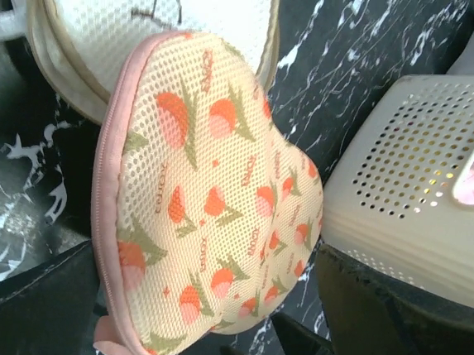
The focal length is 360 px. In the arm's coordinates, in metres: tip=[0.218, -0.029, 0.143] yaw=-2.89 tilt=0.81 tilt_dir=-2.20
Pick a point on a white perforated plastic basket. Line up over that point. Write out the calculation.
White perforated plastic basket: at (458, 248)
Where the gripper would land: (170, 223)
Gap right in the picture ≈ 0.253 m
Gap up in the picture ≈ -0.080 m
Picture right, in the arm's axes = (cos(yaw), sin(yaw)) = (cos(-2.89), sin(-2.89)) = (-0.969, -0.249)
Picture up, in the arm's axes = (-sin(yaw), cos(yaw)) = (0.249, -0.969)
Move = gap right × picture right + gap up × picture up = 0.253 × (-0.969, -0.249) + (-0.080) × (0.249, -0.969) = (-0.265, 0.015) m
Goal = tip + move = (0.218, -0.029) + (-0.265, 0.015) = (-0.047, -0.014) m
Distance to move = √((-0.265)² + 0.015²) = 0.265 m
Already lined up (within 0.02 m)? 0.265 ≥ 0.02, so no
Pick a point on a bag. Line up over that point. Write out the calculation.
Bag: at (197, 266)
Where the gripper would land: (170, 223)
Gap right in the picture ≈ 0.020 m
Gap up in the picture ≈ -0.035 m
Picture right, in the arm's axes = (cos(yaw), sin(yaw)) = (cos(-2.89), sin(-2.89)) = (-0.969, -0.249)
Picture up, in the arm's axes = (-sin(yaw), cos(yaw)) = (0.249, -0.969)
Move = gap right × picture right + gap up × picture up = 0.020 × (-0.969, -0.249) + (-0.035) × (0.249, -0.969) = (-0.028, 0.029) m
Goal = tip + move = (0.218, -0.029) + (-0.028, 0.029) = (0.190, 0.000) m
Distance to move = √((-0.028)² + 0.029²) = 0.040 m
Already lined up (within 0.02 m)? 0.040 ≥ 0.02, so no
